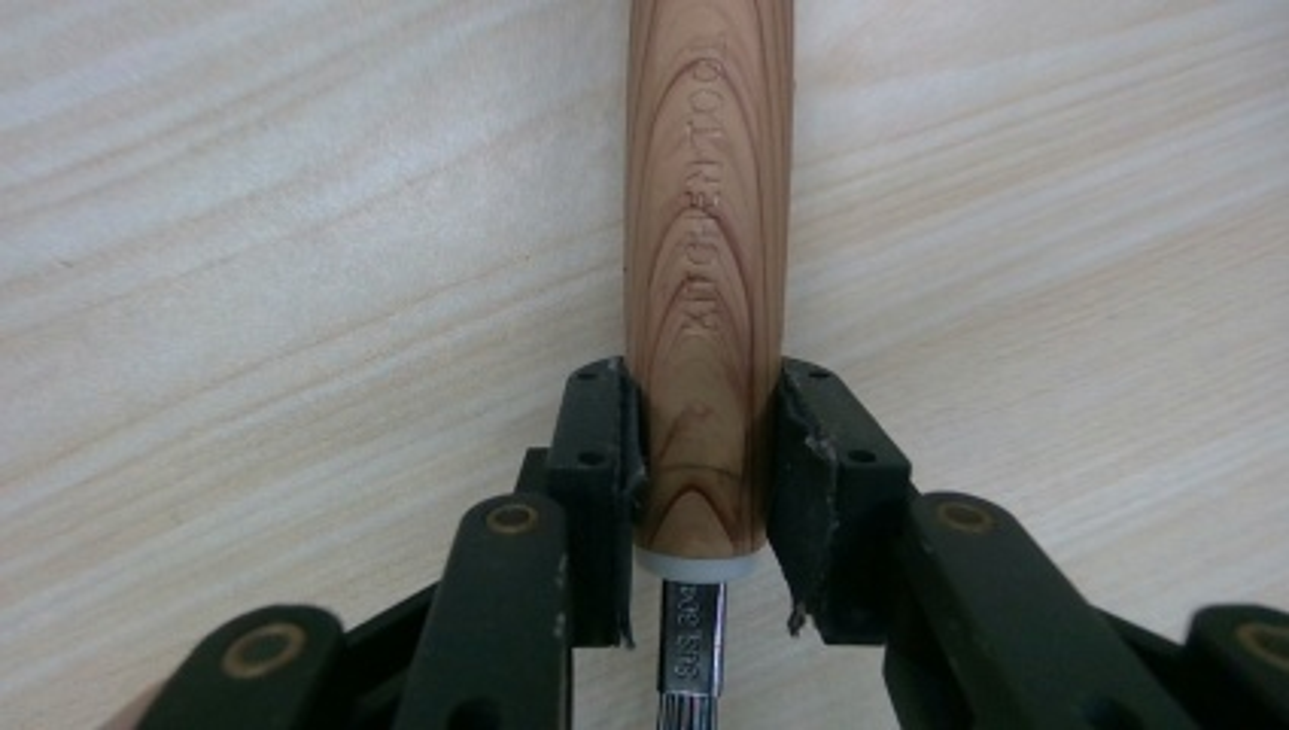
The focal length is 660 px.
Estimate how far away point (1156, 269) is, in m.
0.136
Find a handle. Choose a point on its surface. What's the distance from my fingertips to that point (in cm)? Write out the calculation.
Where the fingertips would meet: pixel (701, 409), depth ≈ 11.4 cm
Handle: pixel (709, 83), depth ≈ 8.6 cm
Forward = object depth - fingertip depth = 8.6 - 11.4 = -2.8 cm
Right of the fingertips ≈ -0.1 cm
Down from the fingertips ≈ -4.4 cm
Distance = √(forward² + right² + down²) = √((-2.8)² + (-0.1)² + (-4.4)²) = 5.2 cm
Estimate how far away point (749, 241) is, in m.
0.090
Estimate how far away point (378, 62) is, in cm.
11.6
